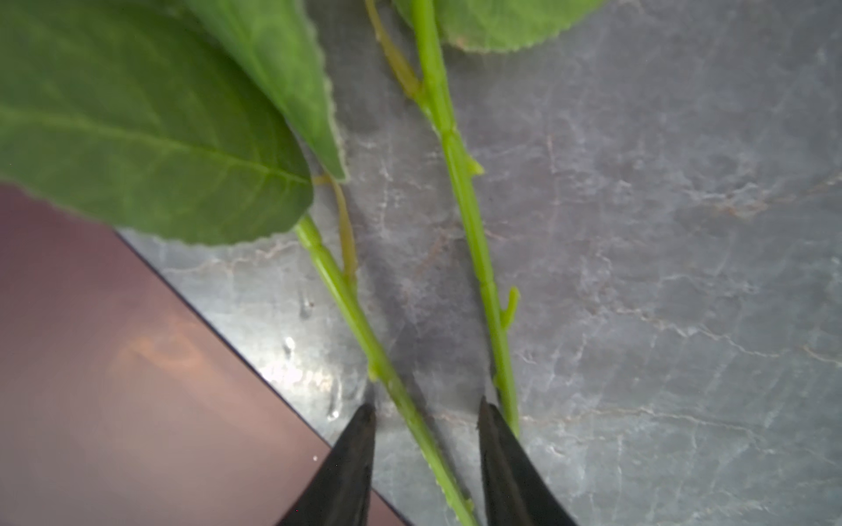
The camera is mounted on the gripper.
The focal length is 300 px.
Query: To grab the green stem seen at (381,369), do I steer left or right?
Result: Left, no doubt.
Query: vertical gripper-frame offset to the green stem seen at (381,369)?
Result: You need 1.8 cm up.
